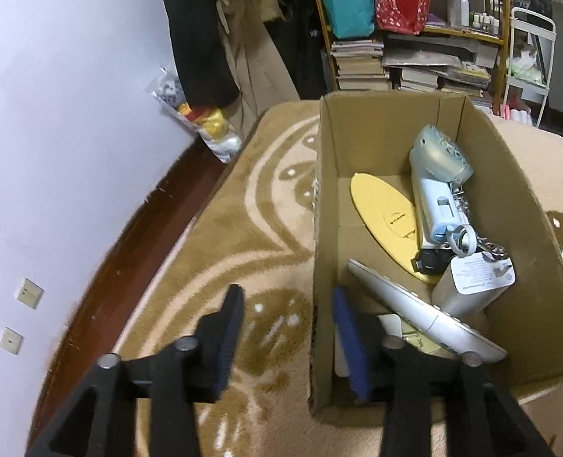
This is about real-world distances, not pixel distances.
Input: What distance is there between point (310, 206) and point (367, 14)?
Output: Just about 78.4 centimeters.
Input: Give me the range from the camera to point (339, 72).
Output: Approximately 88.2 centimeters.
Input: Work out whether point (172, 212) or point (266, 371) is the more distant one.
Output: That's point (172, 212).
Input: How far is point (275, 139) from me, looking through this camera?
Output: It's 42.2 centimeters away.
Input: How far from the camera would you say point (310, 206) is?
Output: That's 30.6 centimeters.
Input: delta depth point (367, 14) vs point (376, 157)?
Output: It's 37.0 centimeters deeper.
